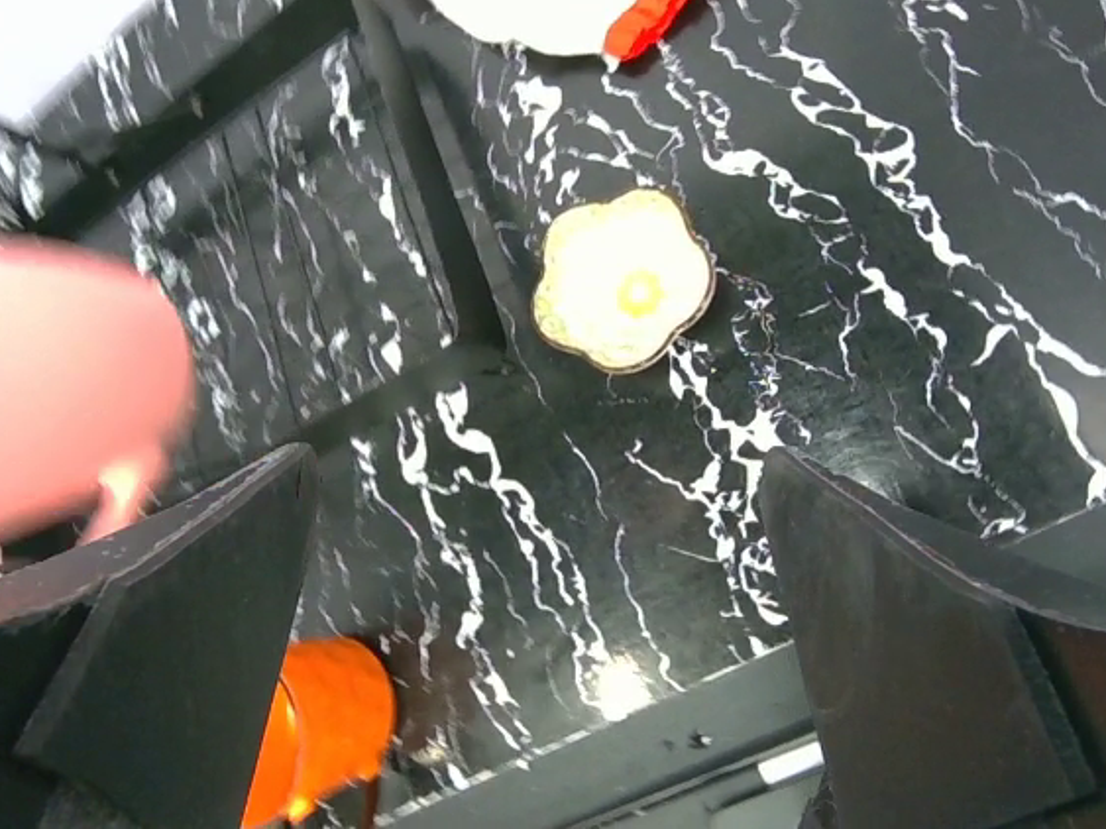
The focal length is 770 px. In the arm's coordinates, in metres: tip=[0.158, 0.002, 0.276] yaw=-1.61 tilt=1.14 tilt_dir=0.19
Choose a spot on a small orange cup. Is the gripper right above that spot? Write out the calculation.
Small orange cup: pixel (331, 719)
Where the gripper would land: (788, 506)
Error right in the image ≈ -0.231 m
Error up in the image ≈ -0.108 m
Image right, in the arm's axes = (cos(yaw), sin(yaw)) = (cos(-1.61), sin(-1.61)) = (-0.039, -0.999)
Image up, in the arm's axes = (-sin(yaw), cos(yaw)) = (0.999, -0.039)
Move = error right × image right + error up × image up = -0.231 × (-0.039, -0.999) + (-0.108) × (0.999, -0.039) = (-0.099, 0.235) m
Target = tip + move = (0.158, 0.002) + (-0.099, 0.235) = (0.059, 0.237) m
Distance to move = √((-0.099)² + 0.235²) = 0.255 m
Lined up (within 0.02 m)? 0.255 ≥ 0.02, so no
